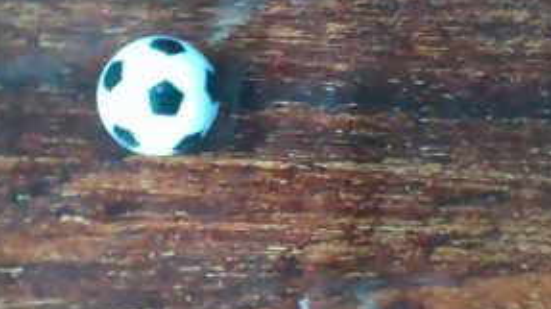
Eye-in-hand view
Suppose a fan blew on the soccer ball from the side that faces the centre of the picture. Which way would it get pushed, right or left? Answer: Left
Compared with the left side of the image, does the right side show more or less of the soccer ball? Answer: Less
